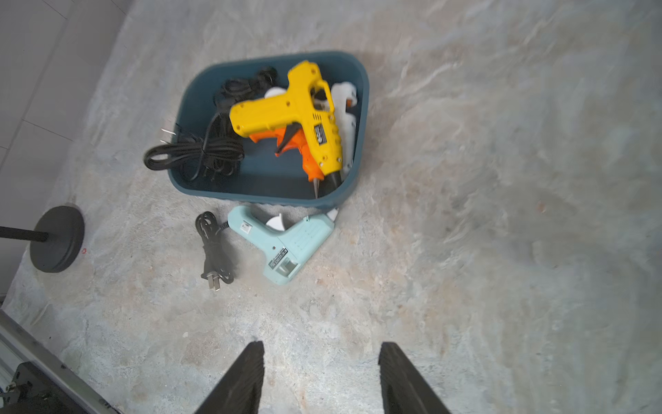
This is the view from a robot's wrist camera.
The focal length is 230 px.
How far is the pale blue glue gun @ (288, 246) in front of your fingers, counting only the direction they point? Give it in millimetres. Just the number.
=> 174
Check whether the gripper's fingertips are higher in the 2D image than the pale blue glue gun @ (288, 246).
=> no
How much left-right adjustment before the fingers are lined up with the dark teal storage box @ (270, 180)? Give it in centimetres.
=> left by 8
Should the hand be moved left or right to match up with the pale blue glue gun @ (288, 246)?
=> left
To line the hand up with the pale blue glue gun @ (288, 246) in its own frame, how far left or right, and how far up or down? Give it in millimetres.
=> left by 41 and down by 64
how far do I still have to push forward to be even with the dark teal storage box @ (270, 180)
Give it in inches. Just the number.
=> 10
